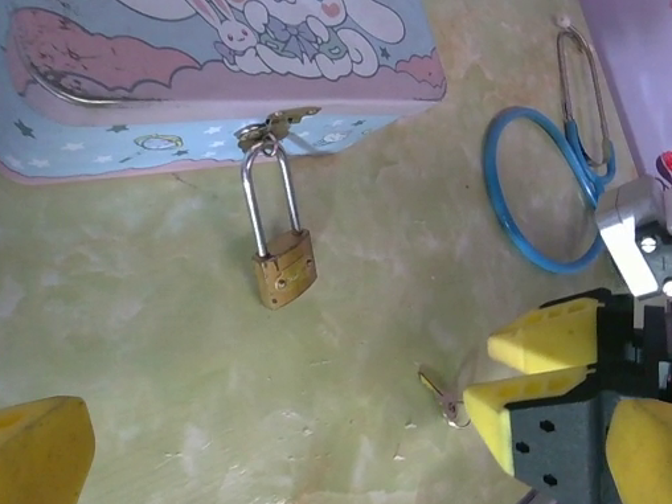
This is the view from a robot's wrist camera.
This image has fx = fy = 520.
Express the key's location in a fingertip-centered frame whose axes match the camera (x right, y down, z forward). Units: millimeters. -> (55, 64, 197)
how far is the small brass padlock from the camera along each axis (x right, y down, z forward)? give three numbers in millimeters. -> (-25, 18, 223)
